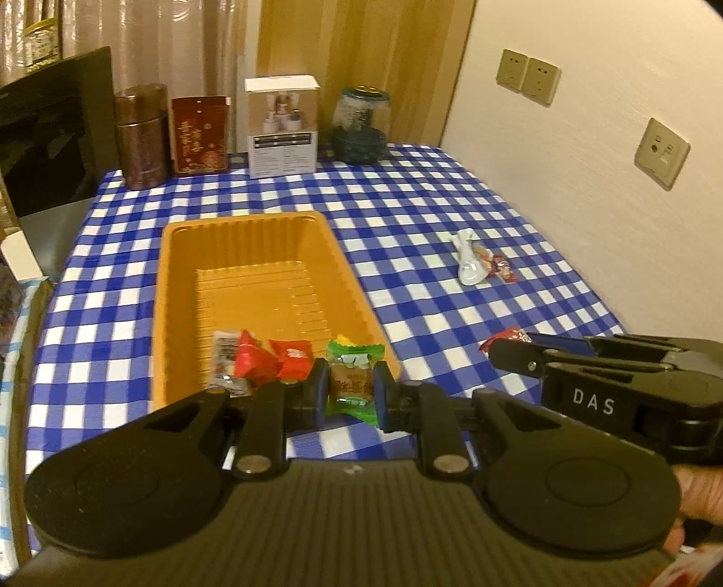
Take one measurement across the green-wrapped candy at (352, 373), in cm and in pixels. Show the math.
True span ≈ 3.2 cm
Endpoints: (349, 415), (355, 344)
Apparent span = √((355 − 349)² + (415 − 344)²) = 71 px
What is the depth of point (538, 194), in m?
0.600
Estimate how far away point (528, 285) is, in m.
0.492
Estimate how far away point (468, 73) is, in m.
0.692
